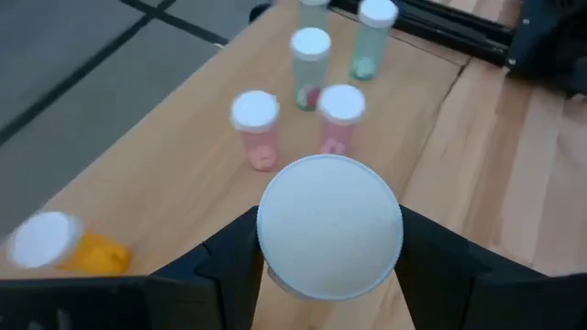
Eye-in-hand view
1. Counting pixel rows from the top of the image, which of the pink bottle @ [255, 105] or the white-capped bottle @ [373, 38] has the higher row index?
the pink bottle
2. Which of the small orange bottle @ [51, 242] or the white cap @ [310, 39] could the wrist camera touch with a longer straight move?
the white cap
3. When shrinking the frame from the right edge only, which survives the crop longest, the white-capped bottle @ [373, 38] or the small orange bottle @ [51, 242]?
the small orange bottle
4. Which way should I slide the crop box to centre the small orange bottle @ [51, 242], right or left?
left
5. Reading the photo as a north-up map, which of the pink bottle @ [255, 105] or the white cap @ [310, 39] would you reach first when walking in from its northern edge?
the white cap
6. If the white-capped bottle @ [373, 38] were perfectly sharp in this shot, would any blur on the small orange bottle @ [51, 242] come from it being in front of the focus or behind the focus?
in front of the focus
